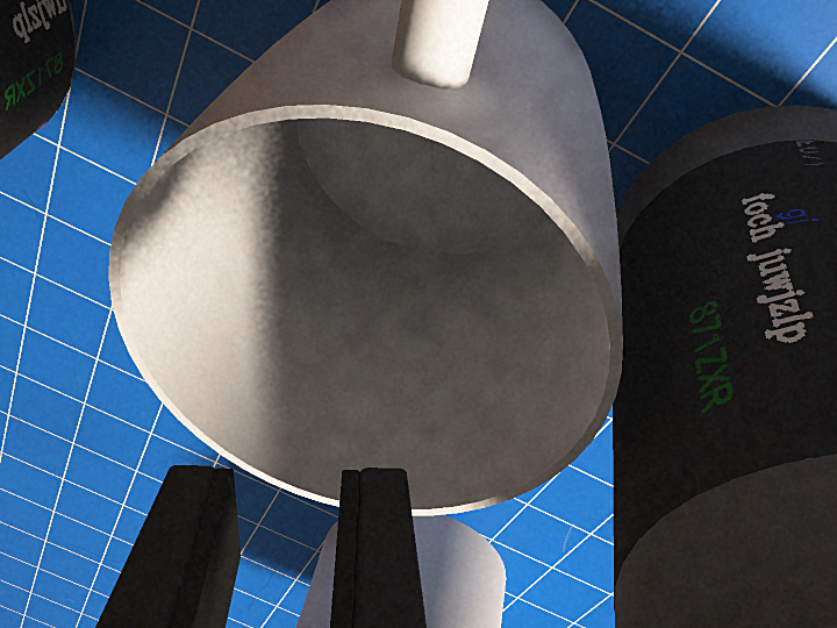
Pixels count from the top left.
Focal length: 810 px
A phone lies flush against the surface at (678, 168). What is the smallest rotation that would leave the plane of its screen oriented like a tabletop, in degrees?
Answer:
approx. 90°
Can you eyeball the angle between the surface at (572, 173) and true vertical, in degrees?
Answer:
approx. 1°
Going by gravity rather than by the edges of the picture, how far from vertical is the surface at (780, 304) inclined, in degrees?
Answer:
approx. 0°
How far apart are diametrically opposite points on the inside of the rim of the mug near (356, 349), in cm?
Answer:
approx. 6.9cm
